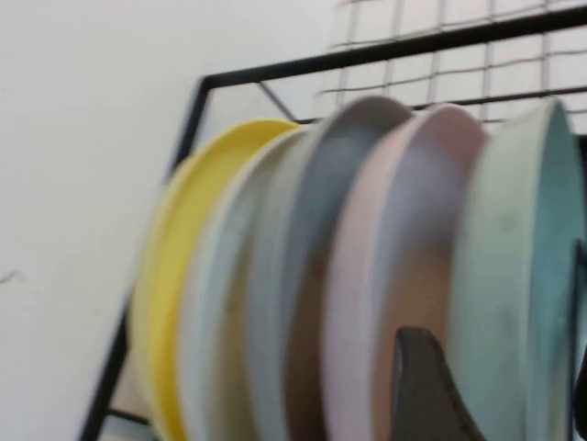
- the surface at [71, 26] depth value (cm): 33.3
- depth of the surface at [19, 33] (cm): 30.5
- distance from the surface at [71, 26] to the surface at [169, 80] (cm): 7.9
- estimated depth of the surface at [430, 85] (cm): 51.6
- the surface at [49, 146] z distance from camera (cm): 31.3
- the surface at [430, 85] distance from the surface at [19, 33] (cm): 34.6
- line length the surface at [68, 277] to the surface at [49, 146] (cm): 7.4
